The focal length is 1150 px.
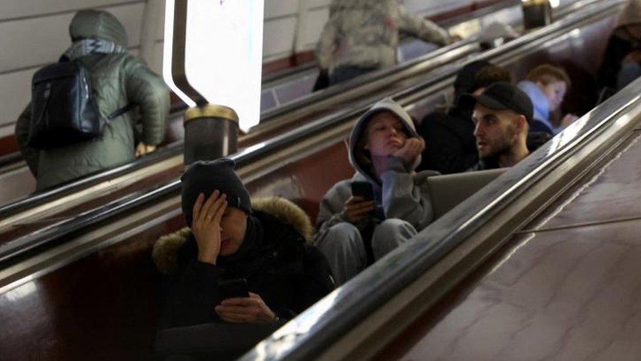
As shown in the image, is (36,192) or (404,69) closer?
(36,192)

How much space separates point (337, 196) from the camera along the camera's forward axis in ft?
15.4

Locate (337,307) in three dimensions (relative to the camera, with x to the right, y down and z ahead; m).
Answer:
(0.03, 0.23, 2.06)

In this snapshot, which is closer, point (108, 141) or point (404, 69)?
point (108, 141)

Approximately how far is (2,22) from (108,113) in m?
4.04

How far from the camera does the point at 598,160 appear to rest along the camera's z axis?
10.5 feet

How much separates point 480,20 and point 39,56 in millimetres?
5451

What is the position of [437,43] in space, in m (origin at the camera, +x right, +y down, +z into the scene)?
(0.90, -1.06, 8.93)

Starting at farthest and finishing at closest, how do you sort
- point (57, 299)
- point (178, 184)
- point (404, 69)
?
point (404, 69) > point (178, 184) > point (57, 299)

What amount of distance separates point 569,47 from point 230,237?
19.9ft

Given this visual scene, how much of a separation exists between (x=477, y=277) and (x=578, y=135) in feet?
3.65

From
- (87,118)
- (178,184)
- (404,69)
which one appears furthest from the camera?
(404,69)

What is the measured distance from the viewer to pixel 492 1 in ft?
50.2

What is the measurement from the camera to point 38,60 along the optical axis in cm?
959

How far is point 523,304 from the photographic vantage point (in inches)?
86.9

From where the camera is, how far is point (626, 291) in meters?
2.22

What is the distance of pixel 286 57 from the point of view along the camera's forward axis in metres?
12.2

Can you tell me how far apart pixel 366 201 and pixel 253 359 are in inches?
94.8

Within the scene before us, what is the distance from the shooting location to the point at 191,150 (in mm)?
4738

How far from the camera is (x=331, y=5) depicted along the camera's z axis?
819 centimetres

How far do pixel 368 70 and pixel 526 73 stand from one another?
4.03ft

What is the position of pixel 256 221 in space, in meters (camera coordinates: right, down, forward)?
(-0.20, 0.13, 3.59)

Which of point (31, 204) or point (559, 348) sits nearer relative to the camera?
point (559, 348)
